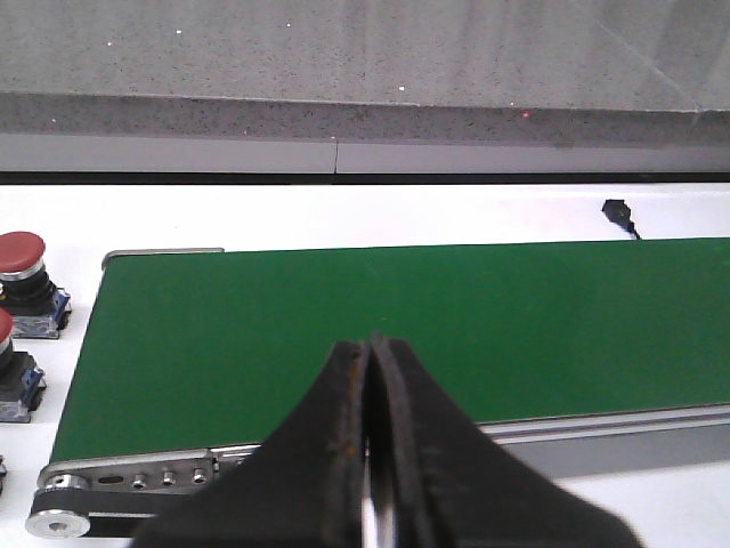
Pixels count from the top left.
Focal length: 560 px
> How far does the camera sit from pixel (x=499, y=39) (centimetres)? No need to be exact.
~68 cm
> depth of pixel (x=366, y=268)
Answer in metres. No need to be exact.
~0.40 m
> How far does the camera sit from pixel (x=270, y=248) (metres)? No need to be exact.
~0.50 m
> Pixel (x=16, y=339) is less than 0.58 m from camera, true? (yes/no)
yes
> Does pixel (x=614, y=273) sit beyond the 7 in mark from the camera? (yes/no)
yes
